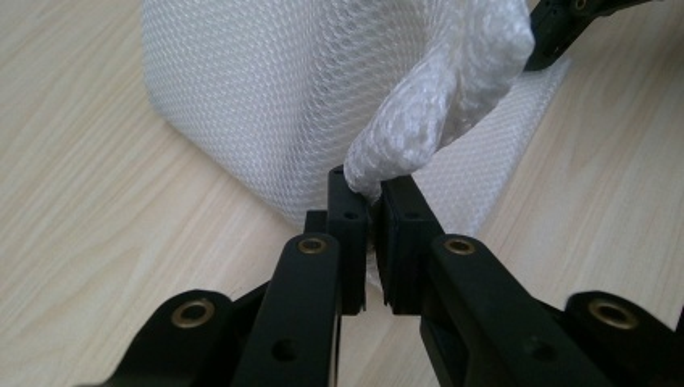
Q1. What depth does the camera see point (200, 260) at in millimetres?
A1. 184 millimetres

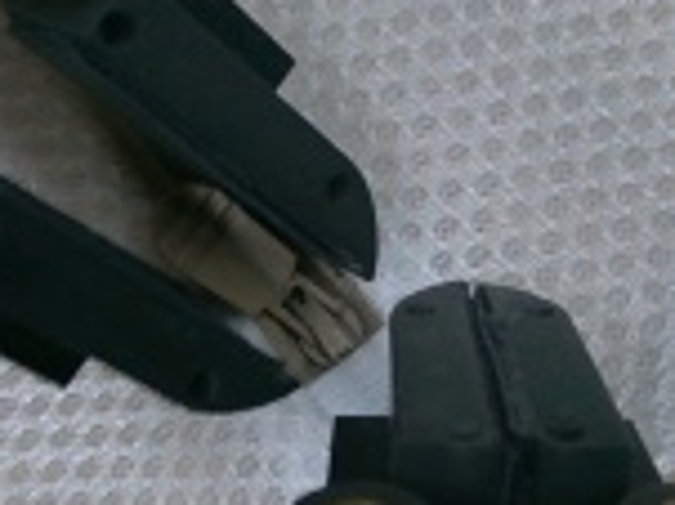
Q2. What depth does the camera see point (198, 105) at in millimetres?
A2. 94 millimetres

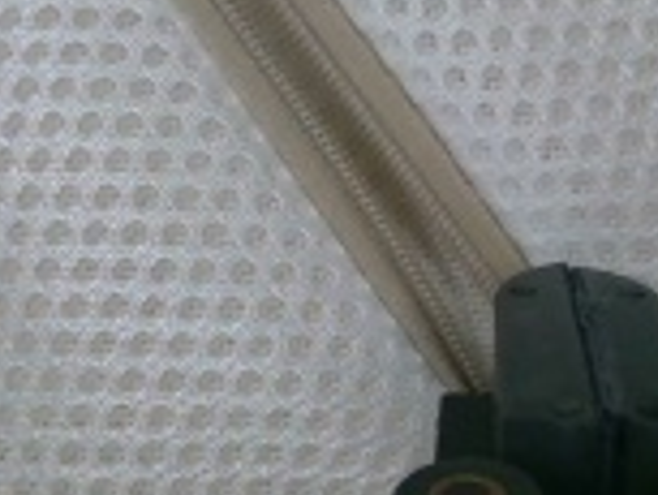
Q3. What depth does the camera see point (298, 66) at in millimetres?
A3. 123 millimetres

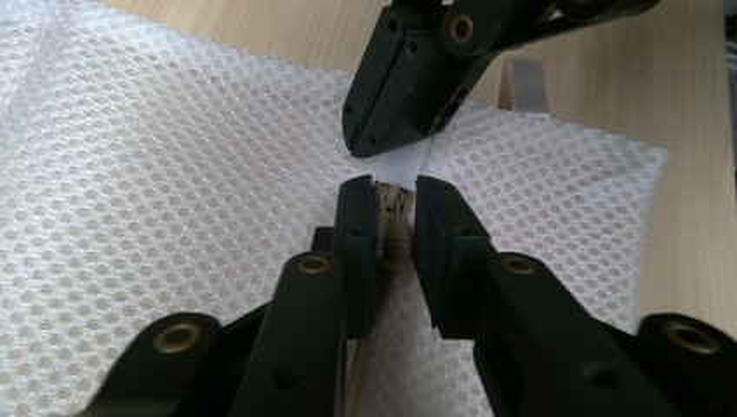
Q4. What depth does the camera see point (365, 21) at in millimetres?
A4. 140 millimetres

